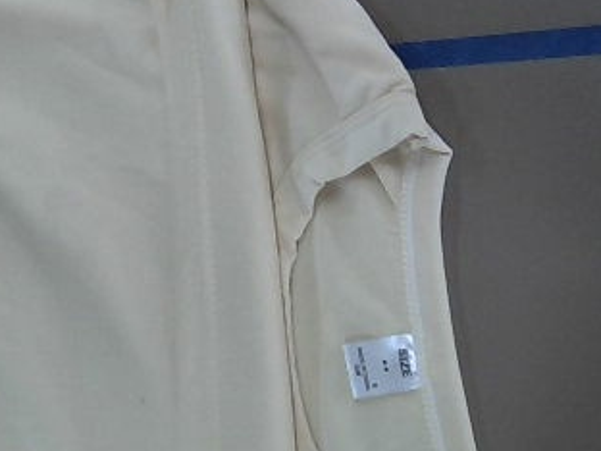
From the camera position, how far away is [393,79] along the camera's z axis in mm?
316

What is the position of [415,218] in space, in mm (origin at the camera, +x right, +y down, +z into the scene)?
(41, -2, 317)

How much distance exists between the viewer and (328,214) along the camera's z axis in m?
0.330

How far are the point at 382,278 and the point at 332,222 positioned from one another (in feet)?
0.092

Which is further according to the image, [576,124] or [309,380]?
[309,380]

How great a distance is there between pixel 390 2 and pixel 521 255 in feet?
0.338

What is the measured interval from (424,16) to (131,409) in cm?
19.0

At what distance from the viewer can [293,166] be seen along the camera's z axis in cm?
33.3

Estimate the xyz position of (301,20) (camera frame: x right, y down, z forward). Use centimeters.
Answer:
(0.1, -7.6, 33.0)

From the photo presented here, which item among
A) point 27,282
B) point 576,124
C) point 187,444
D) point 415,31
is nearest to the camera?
point 576,124

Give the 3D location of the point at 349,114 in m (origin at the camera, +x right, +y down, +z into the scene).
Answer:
(0.018, -0.040, 0.322)

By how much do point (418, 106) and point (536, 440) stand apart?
124 millimetres

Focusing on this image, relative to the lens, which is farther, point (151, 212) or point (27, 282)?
point (27, 282)

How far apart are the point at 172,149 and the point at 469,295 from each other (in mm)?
130

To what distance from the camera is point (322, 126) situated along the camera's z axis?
327 millimetres

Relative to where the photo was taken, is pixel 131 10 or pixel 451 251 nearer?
pixel 451 251

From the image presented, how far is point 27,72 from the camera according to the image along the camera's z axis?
39.0cm

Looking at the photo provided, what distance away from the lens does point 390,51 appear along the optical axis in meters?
0.316

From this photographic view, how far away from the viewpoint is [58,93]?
1.262 ft

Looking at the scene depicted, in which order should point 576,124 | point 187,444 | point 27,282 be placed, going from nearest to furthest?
point 576,124 < point 187,444 < point 27,282

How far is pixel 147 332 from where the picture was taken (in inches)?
14.17

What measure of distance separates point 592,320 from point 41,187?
233mm

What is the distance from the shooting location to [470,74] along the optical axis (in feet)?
1.014
